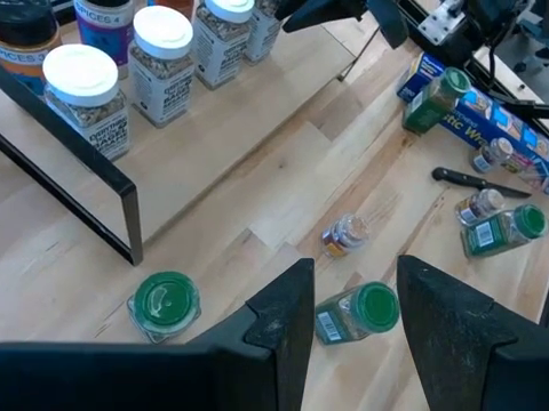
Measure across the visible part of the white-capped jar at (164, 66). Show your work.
Actual span ~ 5.3 cm
Edges: (129, 66), (193, 66)
Span in the image = 193 - 129 = 64 px
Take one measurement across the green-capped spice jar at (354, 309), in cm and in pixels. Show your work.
Actual span ~ 4.4 cm
Edges: (348, 290), (363, 338)
Span in the image = sqrt((363 - 348)**2 + (338 - 290)**2) = 50 px
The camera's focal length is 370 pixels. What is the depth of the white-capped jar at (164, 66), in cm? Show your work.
Depth = focal length * actual span / span in the image = 370 * 5.3 / 64 = 30.6 cm
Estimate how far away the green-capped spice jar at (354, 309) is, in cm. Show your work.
Depth = focal length * actual span / span in the image = 370 * 4.4 / 50 = 32.6 cm
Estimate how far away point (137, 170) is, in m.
0.351
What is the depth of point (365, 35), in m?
0.642
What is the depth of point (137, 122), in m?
0.370
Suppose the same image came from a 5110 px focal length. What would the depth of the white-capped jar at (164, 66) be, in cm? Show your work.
Depth = focal length * actual span / span in the image = 5110 * 5.3 / 64 = 423.2 cm
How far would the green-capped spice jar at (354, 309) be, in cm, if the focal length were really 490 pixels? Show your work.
Depth = focal length * actual span / span in the image = 490 * 4.4 / 50 = 43.1 cm
